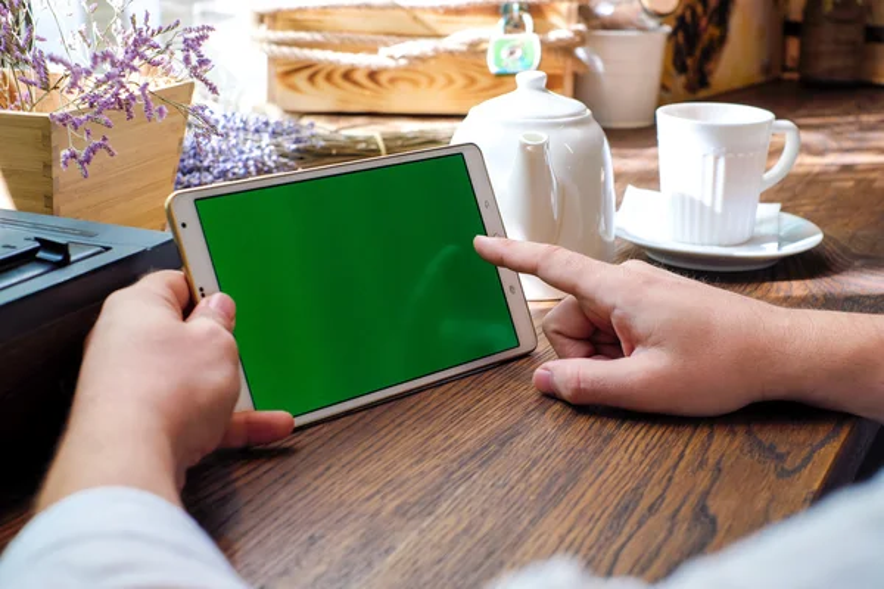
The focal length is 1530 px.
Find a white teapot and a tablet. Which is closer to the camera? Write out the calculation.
White teapot: at (545, 171), depth ≈ 104.8 cm
Tablet: at (355, 277), depth ≈ 93.2 cm
Compare the depths: 93.2 < 104.8
Answer: tablet
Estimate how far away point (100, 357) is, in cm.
80.4
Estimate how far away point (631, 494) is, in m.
0.85
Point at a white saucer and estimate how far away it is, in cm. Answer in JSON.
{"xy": [732, 255], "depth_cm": 112.7}
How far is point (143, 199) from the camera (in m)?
1.11
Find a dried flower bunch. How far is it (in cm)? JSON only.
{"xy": [285, 147], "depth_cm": 134.2}
